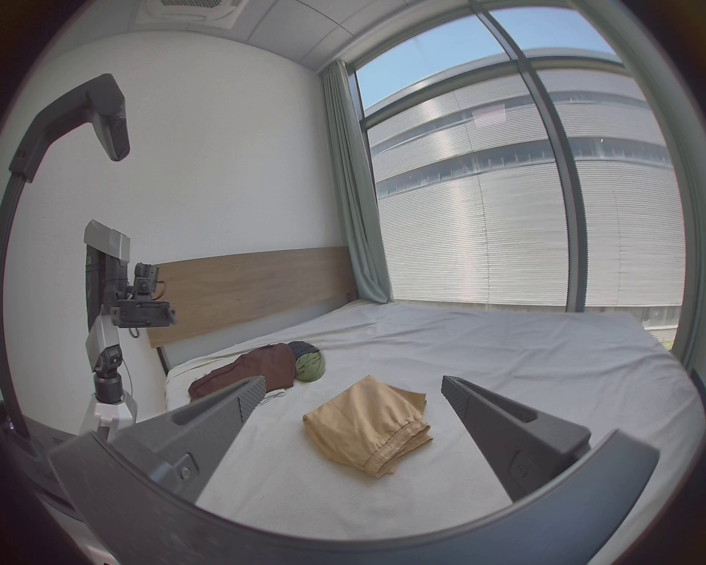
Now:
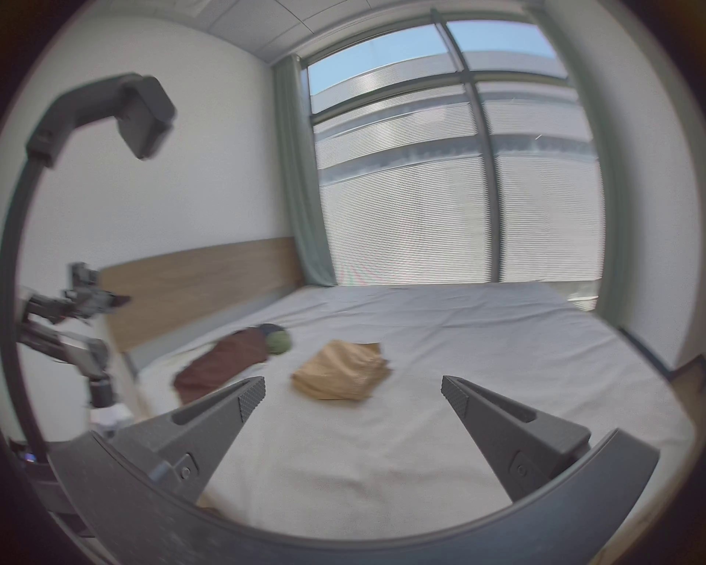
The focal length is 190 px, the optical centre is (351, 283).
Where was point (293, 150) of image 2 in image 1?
[346, 157]
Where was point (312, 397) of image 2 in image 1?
[320, 453]
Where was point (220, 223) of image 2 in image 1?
[267, 230]
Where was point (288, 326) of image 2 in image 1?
[324, 347]
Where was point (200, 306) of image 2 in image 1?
[240, 313]
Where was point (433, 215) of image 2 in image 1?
[504, 225]
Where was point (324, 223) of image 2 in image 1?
[379, 234]
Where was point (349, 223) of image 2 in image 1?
[406, 234]
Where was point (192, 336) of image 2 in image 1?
[228, 342]
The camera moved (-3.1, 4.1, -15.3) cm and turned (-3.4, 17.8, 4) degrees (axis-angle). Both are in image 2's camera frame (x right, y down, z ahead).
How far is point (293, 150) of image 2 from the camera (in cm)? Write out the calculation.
Same point in image 1: (346, 157)
Lens distortion: too large to triangulate
Estimated depth: about 143.1 cm
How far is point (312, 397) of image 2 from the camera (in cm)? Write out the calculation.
Same point in image 1: (320, 453)
Lens distortion: too large to triangulate
Estimated depth: about 45.8 cm
